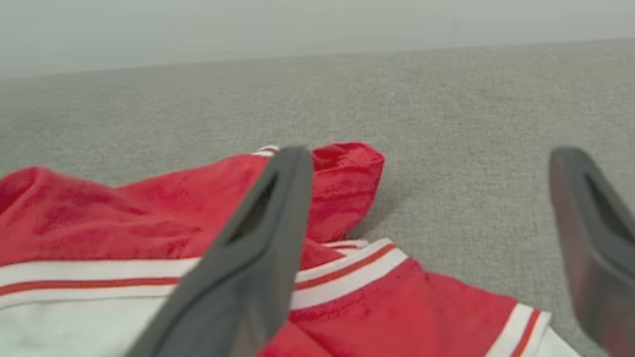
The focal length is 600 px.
How far from the camera would you say the spot at pixel 308,341 is? Reply in plain English.
Answer:
The depth is 240 millimetres.
How far does the spot at pixel 198,184 lie from the point of view of this shot? Reply in plain English.
Answer:
Approximately 315 millimetres.
Please report the distance between the lens and the spot at pixel 477,39. Reply in plain English.
Answer:
Maybe 647 millimetres.
How much distance separates the camera from the spot at pixel 341,287? Reply in plain English.
Answer:
269 millimetres or so.
